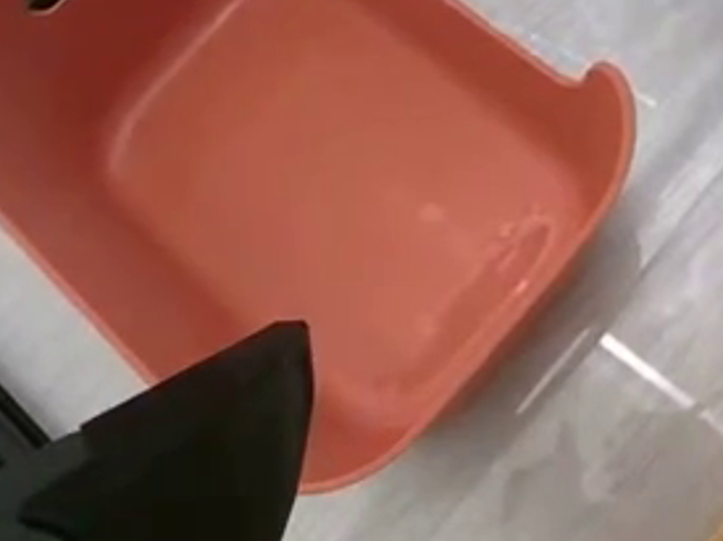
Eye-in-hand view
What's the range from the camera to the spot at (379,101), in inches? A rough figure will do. 13 in
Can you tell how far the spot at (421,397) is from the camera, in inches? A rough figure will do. 12 in
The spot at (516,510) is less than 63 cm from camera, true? yes
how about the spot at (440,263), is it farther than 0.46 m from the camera no
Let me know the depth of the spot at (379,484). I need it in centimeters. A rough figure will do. 30 cm
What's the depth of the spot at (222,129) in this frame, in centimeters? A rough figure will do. 34 cm
